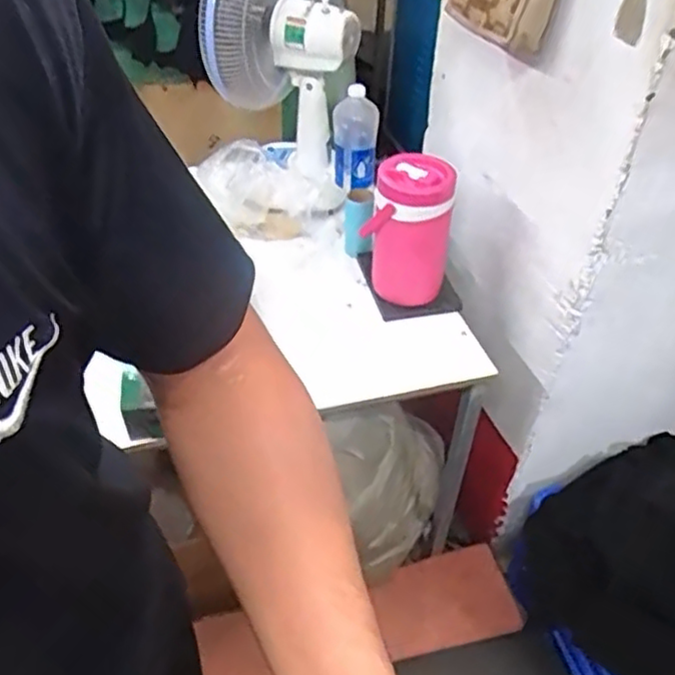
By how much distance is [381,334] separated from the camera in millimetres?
1289

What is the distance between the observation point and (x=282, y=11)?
52.71 inches

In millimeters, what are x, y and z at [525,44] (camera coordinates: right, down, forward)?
(301, -470, 1106)

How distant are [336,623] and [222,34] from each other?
1309 millimetres

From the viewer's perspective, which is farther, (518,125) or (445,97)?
(445,97)

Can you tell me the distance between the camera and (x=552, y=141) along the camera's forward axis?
3.825 feet

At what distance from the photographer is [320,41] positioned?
4.321ft

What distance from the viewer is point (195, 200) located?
0.37 meters

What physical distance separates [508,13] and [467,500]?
1.11m

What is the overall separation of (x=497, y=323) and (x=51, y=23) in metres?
1.28

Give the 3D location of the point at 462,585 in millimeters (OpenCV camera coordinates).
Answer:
(299, 595, 1655)

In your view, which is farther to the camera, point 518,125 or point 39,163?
point 518,125

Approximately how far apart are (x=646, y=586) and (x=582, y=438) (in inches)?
12.26

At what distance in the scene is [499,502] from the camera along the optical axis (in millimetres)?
1614

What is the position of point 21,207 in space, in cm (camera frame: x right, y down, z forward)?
(-10.6, -4.4, 23.2)

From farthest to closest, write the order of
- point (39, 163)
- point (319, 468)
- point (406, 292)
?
point (406, 292) > point (319, 468) > point (39, 163)

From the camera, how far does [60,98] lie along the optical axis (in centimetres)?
24.7

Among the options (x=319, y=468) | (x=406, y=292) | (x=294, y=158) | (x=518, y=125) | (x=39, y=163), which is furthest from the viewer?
(x=294, y=158)

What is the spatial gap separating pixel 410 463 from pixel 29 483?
1.24 metres

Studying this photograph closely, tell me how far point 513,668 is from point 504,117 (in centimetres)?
113.8

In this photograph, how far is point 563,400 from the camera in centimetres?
138.6

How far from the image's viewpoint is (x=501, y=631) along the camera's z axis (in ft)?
5.05

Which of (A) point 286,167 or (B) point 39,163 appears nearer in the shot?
(B) point 39,163
